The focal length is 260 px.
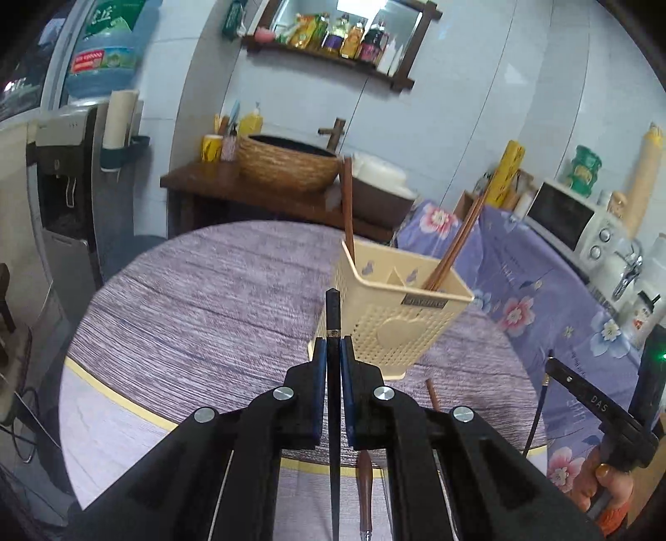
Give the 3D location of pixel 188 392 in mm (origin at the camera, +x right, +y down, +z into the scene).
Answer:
(-153, 119, 219)

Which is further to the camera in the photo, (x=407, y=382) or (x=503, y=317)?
(x=503, y=317)

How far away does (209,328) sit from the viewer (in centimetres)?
29.4

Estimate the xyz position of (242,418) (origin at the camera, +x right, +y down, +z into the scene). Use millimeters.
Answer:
(-27, 41, 64)

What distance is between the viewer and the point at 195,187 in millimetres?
680

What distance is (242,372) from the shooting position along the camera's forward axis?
0.27 metres

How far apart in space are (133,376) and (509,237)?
1.18m

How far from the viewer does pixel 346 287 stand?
228 millimetres

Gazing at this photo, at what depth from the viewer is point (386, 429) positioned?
0.212 ft

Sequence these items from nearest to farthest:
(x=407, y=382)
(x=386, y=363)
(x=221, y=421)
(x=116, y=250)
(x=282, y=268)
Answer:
(x=221, y=421) < (x=386, y=363) < (x=407, y=382) < (x=282, y=268) < (x=116, y=250)

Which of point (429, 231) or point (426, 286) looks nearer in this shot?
point (426, 286)

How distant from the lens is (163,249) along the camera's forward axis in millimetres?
375

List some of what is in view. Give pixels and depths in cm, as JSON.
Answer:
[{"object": "purple striped cloth", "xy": [216, 300], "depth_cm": 33.7}, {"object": "black chopstick", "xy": [333, 316], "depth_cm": 12.8}, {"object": "woven basket", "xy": [287, 162], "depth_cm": 69.9}, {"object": "cream perforated utensil holder", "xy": [395, 308], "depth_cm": 22.8}, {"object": "brown-handled utensil", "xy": [365, 483], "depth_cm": 19.2}]

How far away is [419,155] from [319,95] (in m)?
0.56

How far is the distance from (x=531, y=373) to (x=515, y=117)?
1310mm

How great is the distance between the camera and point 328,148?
1.00 metres

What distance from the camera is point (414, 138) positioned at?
104.8 centimetres

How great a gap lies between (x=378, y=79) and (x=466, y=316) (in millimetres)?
1050
